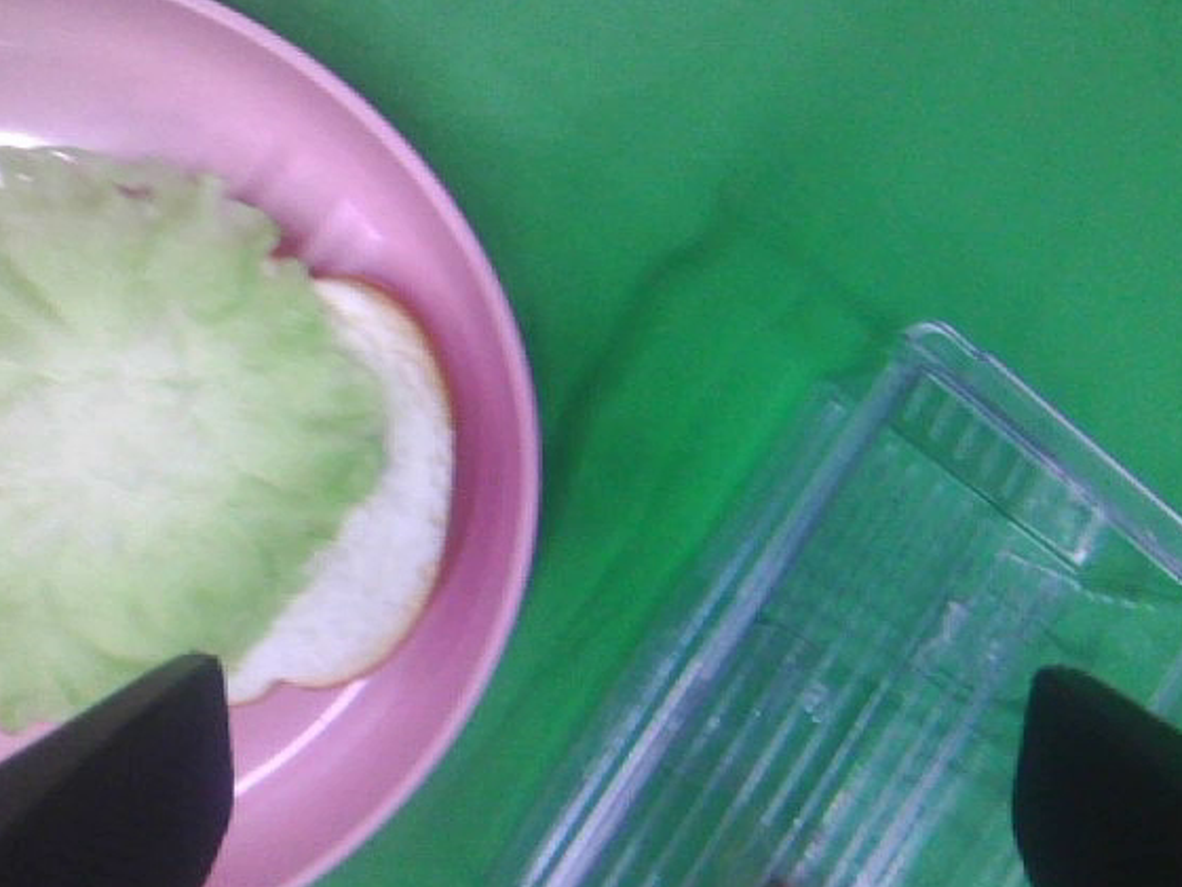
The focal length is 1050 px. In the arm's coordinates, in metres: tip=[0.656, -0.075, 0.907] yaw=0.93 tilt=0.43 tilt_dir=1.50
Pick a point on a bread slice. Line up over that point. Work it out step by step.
Bread slice: pixel (374, 575)
Spot straight below the gripper: (418, 534)
Offset right in the picture ≈ -0.010 m
Offset up in the picture ≈ -0.009 m
Picture right, in the arm's axes = (cos(yaw), sin(yaw)) = (cos(0.93), sin(0.93)) = (0.598, 0.802)
Picture up, in the arm's axes = (-sin(yaw), cos(yaw)) = (-0.802, 0.598)
Move = offset right × picture right + offset up × picture up = -0.010 × (0.598, 0.802) + (-0.009) × (-0.802, 0.598) = (0.001, -0.013) m
New position = tip + move = (0.656, -0.075) + (0.001, -0.013) = (0.657, -0.088) m
Distance to move = √(0.001² + (-0.013)²) = 0.013 m
Lined up already (within 0.02 m)? 0.013 < 0.02, so yes
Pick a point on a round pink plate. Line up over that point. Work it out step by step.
Round pink plate: pixel (174, 79)
Spot straight below the gripper: (418, 534)
Offset right in the picture ≈ -0.045 m
Offset up in the picture ≈ 0.097 m
Picture right, in the arm's axes = (cos(yaw), sin(yaw)) = (cos(0.93), sin(0.93)) = (0.598, 0.802)
Picture up, in the arm's axes = (-sin(yaw), cos(yaw)) = (-0.802, 0.598)
Move = offset right × picture right + offset up × picture up = -0.045 × (0.598, 0.802) + 0.097 × (-0.802, 0.598) = (-0.105, 0.022) m
New position = tip + move = (0.656, -0.075) + (-0.105, 0.022) = (0.551, -0.053) m
Distance to move = √((-0.105)² + 0.022²) = 0.107 m
Lined up already (within 0.02 m)? 0.107 ≥ 0.02, so no
